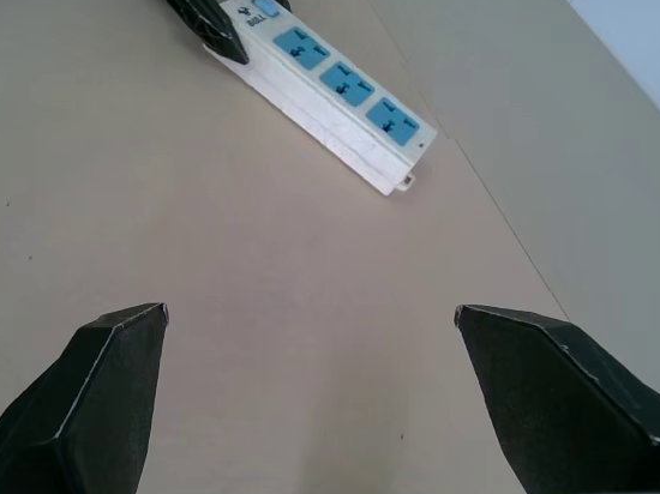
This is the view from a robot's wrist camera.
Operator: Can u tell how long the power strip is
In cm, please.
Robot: 16.4 centimetres
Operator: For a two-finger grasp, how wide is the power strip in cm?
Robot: 5.7 centimetres
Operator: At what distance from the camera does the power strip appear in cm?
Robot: 32.2 centimetres
